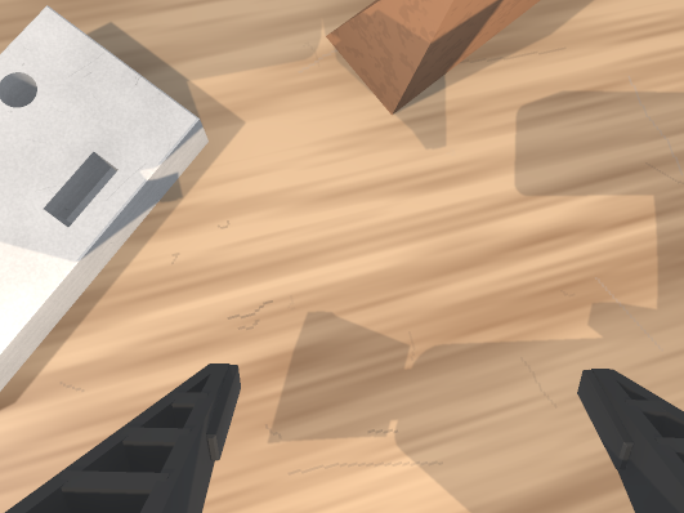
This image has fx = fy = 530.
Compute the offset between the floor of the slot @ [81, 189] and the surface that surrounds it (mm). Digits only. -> 15
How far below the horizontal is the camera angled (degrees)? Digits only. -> 80
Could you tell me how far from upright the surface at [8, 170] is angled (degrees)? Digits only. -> 90
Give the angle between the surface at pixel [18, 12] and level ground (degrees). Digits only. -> 0
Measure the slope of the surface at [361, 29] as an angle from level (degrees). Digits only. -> 90
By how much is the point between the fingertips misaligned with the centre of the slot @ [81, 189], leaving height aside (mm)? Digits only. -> 92
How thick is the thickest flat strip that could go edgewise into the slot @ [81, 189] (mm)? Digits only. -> 8
